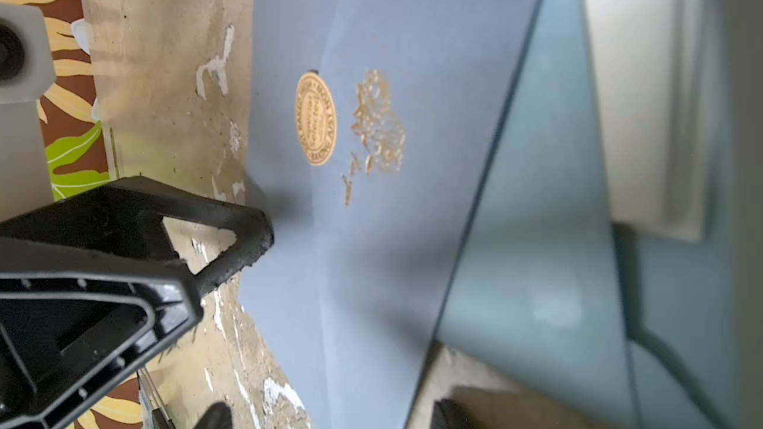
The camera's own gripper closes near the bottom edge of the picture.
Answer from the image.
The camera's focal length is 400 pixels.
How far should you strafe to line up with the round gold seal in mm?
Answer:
left: 6 mm
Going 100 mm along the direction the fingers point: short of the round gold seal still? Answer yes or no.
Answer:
no
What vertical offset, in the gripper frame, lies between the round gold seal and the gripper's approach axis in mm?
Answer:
up: 59 mm
